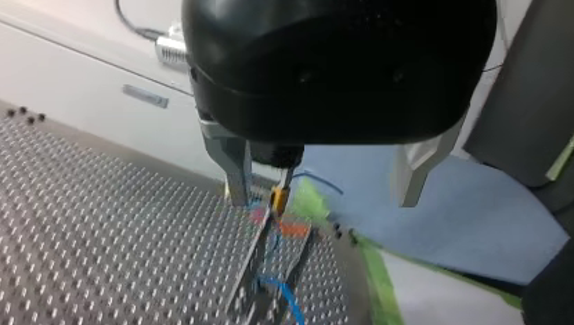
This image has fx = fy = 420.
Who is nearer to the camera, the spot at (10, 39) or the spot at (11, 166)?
the spot at (11, 166)
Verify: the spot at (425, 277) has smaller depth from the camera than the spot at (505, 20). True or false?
true
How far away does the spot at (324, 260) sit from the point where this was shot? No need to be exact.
57 centimetres
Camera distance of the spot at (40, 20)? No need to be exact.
117 centimetres
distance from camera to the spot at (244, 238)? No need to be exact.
54 centimetres
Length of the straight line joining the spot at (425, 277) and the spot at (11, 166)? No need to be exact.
59 centimetres
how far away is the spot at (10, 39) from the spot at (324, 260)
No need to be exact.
100 centimetres
